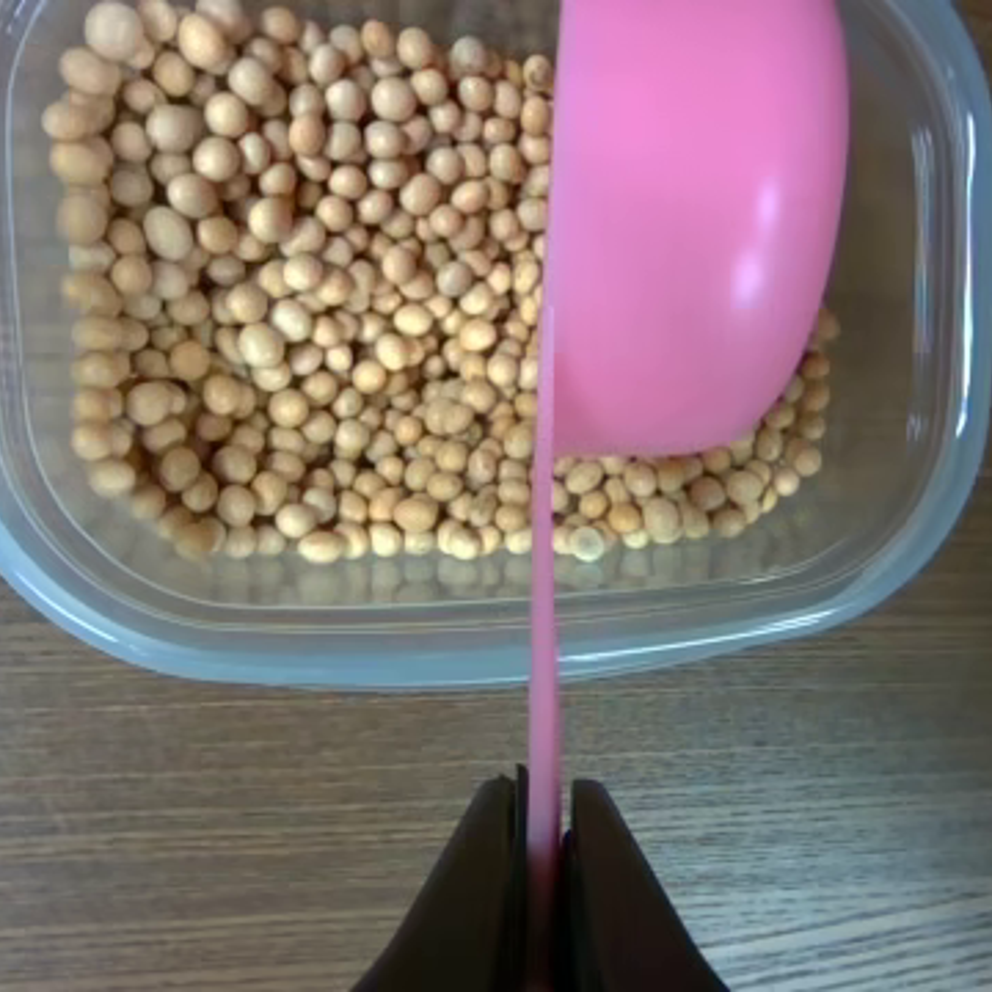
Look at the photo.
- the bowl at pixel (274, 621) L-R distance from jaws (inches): 1.6 to the left
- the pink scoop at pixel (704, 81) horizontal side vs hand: right
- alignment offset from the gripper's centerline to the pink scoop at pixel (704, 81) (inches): 0.7 to the right, 2.8 up
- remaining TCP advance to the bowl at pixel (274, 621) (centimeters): 4.0
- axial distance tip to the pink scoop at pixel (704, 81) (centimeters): 4.4
